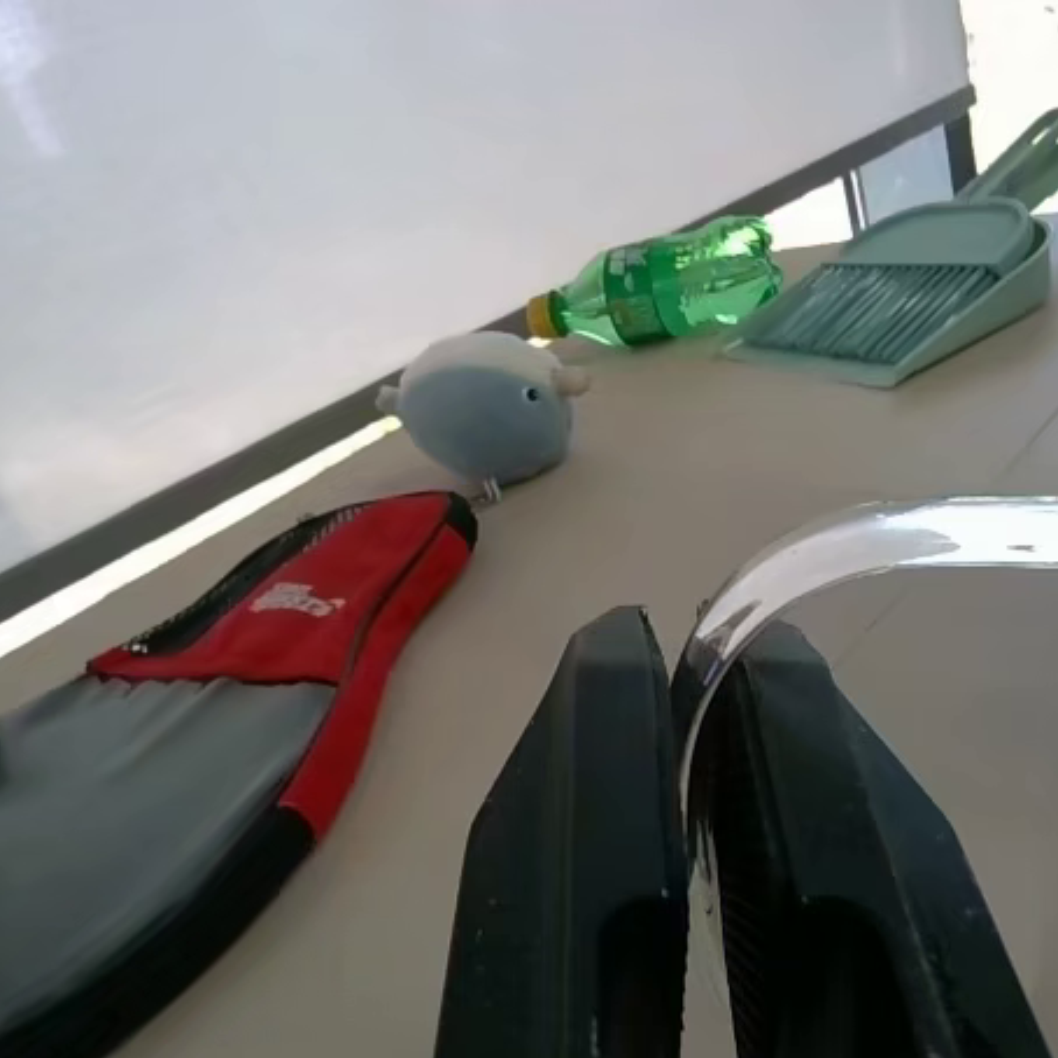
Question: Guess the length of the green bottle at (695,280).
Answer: approximately 16.0 centimeters

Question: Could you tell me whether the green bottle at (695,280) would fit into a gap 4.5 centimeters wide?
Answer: no

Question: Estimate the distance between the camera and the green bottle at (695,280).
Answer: approximately 55.7 centimeters

